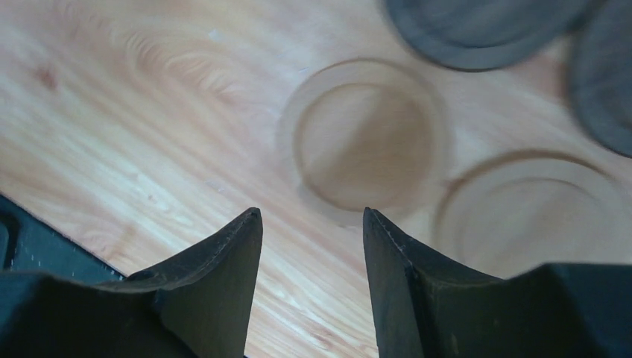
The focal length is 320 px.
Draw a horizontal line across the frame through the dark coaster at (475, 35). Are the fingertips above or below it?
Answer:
below
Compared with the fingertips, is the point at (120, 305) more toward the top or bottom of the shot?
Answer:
bottom
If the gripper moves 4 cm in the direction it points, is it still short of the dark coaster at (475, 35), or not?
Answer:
yes
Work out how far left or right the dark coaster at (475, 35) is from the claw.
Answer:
right 7.7 cm
